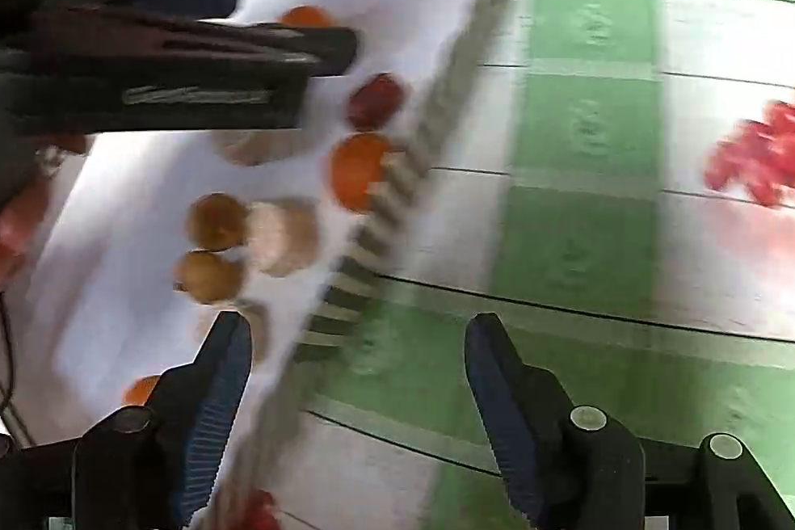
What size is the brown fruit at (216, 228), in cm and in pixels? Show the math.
Actual size ≈ 2.6 cm
Opposite edges: (216, 193), (216, 250)
Size in the image = 250 - 193 = 57 px
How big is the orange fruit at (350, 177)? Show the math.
Actual size ≈ 2.8 cm
Opposite edges: (341, 203), (369, 132)
Size in the image = √((369 - 341)² + (203 - 132)²) = 76 px
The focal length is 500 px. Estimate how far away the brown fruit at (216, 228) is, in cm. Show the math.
Depth = focal length × actual size / size in the image = 500 × 2.6 / 57 = 22.8 cm
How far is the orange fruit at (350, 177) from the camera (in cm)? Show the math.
Depth = focal length × actual size / size in the image = 500 × 2.8 / 76 = 18.4 cm
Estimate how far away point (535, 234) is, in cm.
17.0
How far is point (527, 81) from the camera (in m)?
0.192
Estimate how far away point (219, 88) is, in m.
0.114
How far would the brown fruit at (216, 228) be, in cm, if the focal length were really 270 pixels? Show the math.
Depth = focal length × actual size / size in the image = 270 × 2.6 / 57 = 12.3 cm
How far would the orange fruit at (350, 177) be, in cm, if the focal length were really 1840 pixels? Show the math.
Depth = focal length × actual size / size in the image = 1840 × 2.8 / 76 = 67.8 cm
